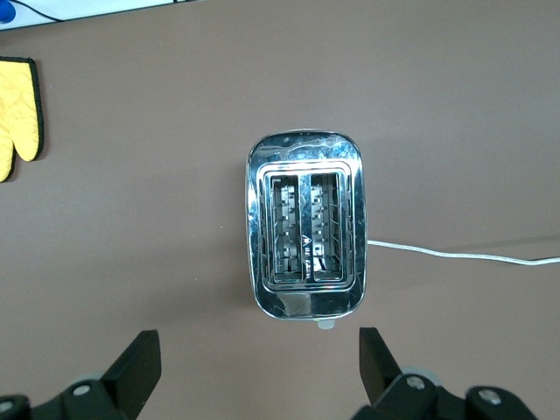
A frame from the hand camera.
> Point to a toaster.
(306, 237)
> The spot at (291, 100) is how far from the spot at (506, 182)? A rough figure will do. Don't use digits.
sixteen inches
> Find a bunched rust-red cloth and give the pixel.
bunched rust-red cloth not found
